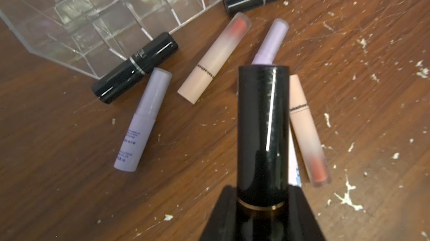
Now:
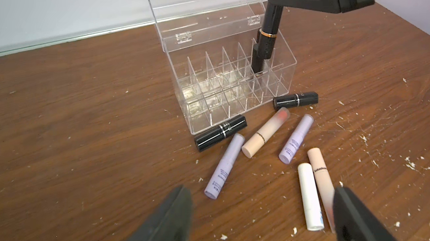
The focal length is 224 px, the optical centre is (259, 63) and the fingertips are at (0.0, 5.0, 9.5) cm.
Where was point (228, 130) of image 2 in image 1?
[146, 64]
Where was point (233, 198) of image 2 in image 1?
[175, 164]
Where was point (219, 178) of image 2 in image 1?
[132, 144]
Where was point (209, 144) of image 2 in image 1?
[116, 94]
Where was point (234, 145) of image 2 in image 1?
[152, 90]
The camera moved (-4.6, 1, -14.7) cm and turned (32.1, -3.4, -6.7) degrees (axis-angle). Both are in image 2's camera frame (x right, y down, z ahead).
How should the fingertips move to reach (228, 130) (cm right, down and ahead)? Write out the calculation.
Same point in image 1: (146, 64)
Lens distortion: small
Corrected for the turn = (146, 64) rotated by (-32.1, 3.4, 6.7) degrees = (139, 186)
Parallax in x = 139 - 228 = -89 px
Pixels from centre = 139 - 259 = -120 px
Depth = (focal length * move right - pixels from centre * move ahead) / parallax = (224 * (-4.6) - (-120) * (-14.7)) / (-89) = (-1030.4 - 1764) / (-89) = -2794.4 / (-89) = 31.4 cm
Right of the camera: about -4.3 cm
Down from the camera: about 8.8 cm
Offset = (right, down, depth) - fingertips = (-4.3, 8.8, 31.4) - (0.0, 5.0, 9.5) = (-4.3, 3.8, 21.9) cm
Between the fingers? no
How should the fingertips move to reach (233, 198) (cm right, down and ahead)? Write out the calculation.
Same point in image 1: (175, 164)
Lens distortion: small
Corrected for the turn = (175, 164) rotated by (-32.1, 3.4, 6.7) degrees = (118, 369)
Parallax in y = 369 - 198 = 171 px
Pixels from centre = 369 - 63 = 306 px
Depth = (focal length * move down - pixels from centre * move ahead) / parallax = (224 * 1 - 306 * (-14.7)) / 171 = (224 - (-4498.2)) / 171 = 4722.2 / 171 = 27.6 cm
Right of the camera: about -3.2 cm
Down from the camera: about 15.5 cm
Offset = (right, down, depth) - fingertips = (-3.2, 15.5, 27.6) - (0.0, 5.0, 9.5) = (-3.2, 10.5, 18.1) cm
Between the fingers? no
